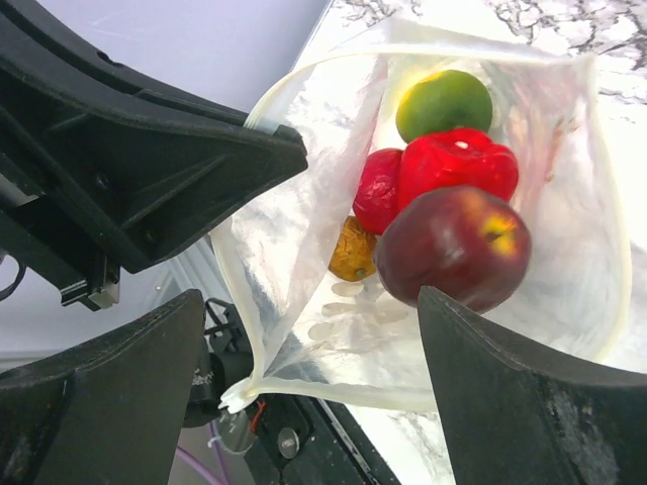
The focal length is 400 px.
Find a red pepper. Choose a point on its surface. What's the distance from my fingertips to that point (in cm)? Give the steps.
Where the fingertips would meet: at (309, 297), depth ≈ 14.9 cm
Red pepper: at (461, 156), depth ≈ 25.6 cm
Forward = object depth - fingertip depth = 25.6 - 14.9 = 10.7 cm
Right of the fingertips ≈ 9.4 cm
Down from the fingertips ≈ -7.7 cm
Total distance = √(forward² + right² + down²) = √(10.7² + 9.4² + (-7.7)²) = 16.2 cm
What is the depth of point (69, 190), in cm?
12.6
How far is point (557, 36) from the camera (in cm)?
31.2
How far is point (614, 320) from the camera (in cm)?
25.9
